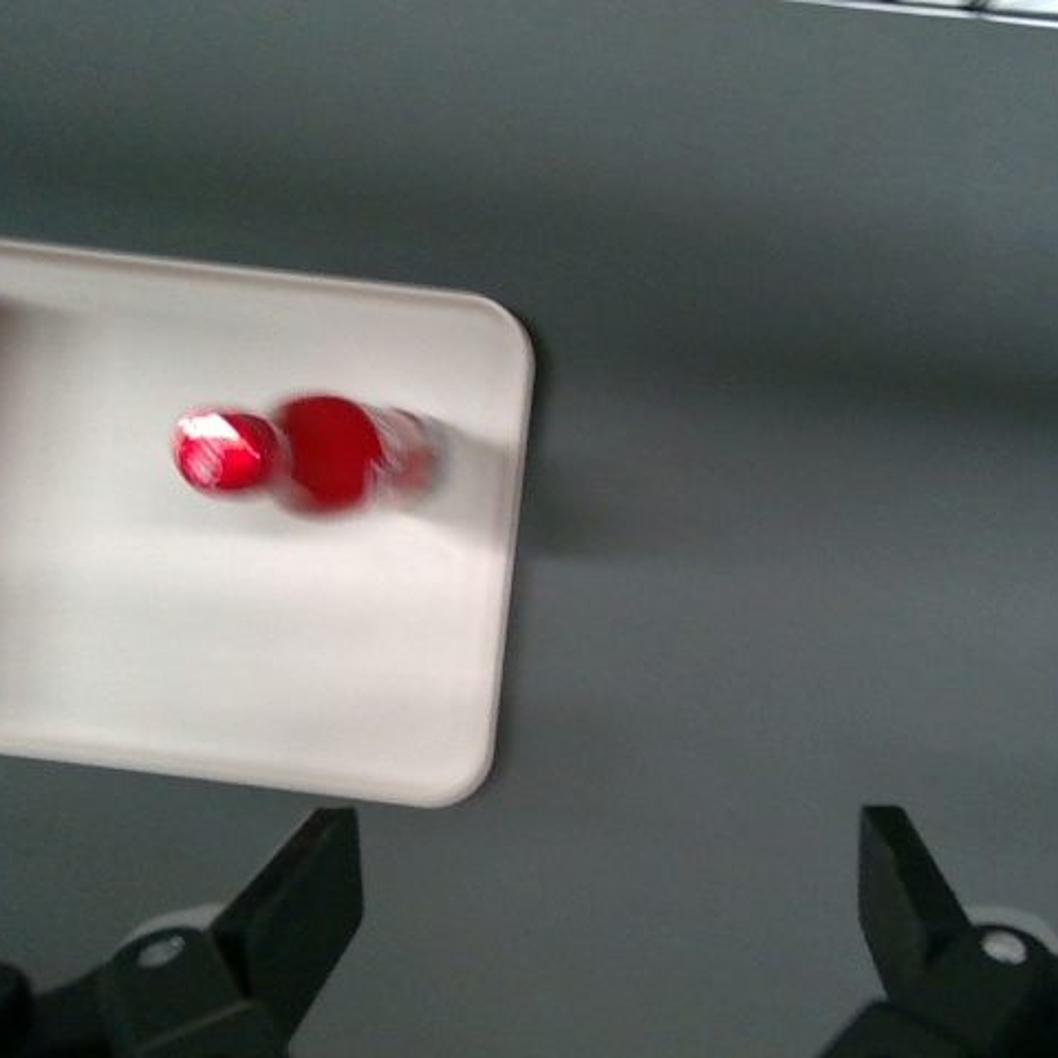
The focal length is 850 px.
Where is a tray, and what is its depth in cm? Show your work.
Position in the image: (203, 642)
Endpoints: (183, 774), (243, 269)
Size in pixels = √((243 − 183)² + (774 − 269)²) = 509 px
True size ≈ 27.1 cm
Depth = focal length × true size / size in pixels = 850 × 27.1 / 509 = 45.3 cm
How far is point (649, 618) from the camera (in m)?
0.452
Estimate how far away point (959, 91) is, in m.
0.435
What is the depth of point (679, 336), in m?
0.442
